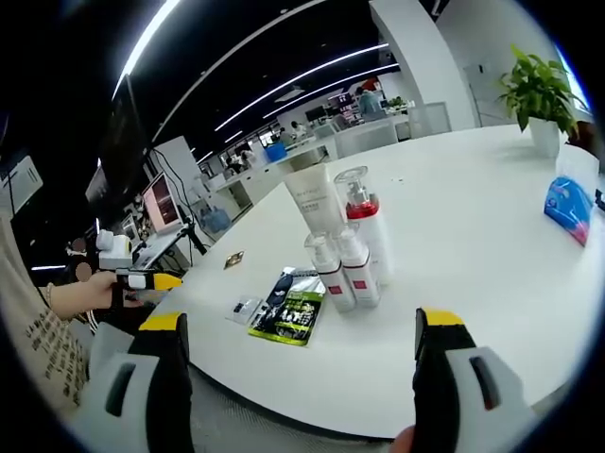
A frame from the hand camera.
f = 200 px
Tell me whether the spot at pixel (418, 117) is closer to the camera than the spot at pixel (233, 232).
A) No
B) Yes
A)

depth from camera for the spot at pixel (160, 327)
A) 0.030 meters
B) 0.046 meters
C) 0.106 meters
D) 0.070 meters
D)

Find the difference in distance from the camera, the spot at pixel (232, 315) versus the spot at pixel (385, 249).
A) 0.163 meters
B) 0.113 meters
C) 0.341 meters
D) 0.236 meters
B)

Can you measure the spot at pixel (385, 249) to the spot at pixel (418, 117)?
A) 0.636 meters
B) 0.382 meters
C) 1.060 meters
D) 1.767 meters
D)

